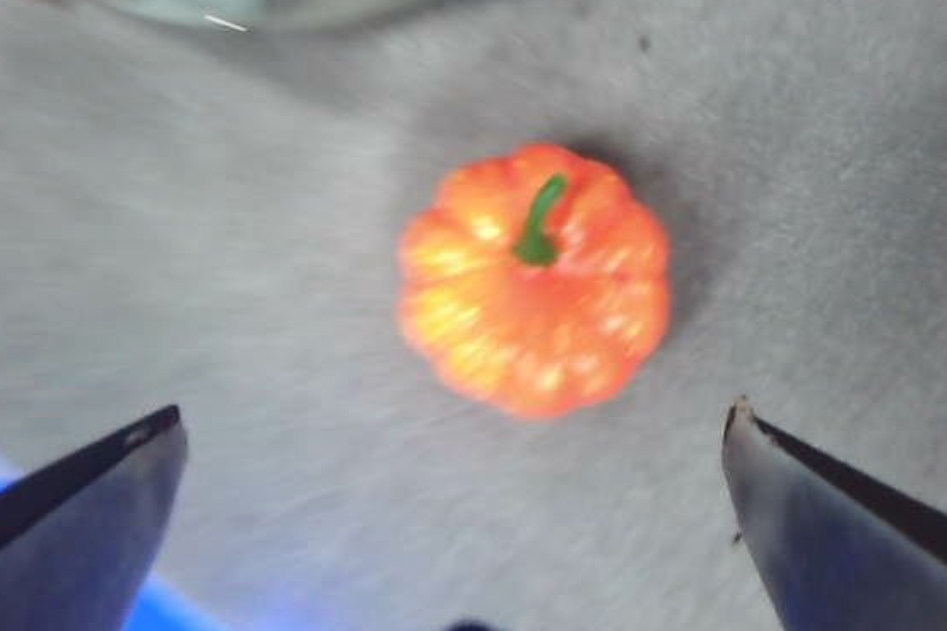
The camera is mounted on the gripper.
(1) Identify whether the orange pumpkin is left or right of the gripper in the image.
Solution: right
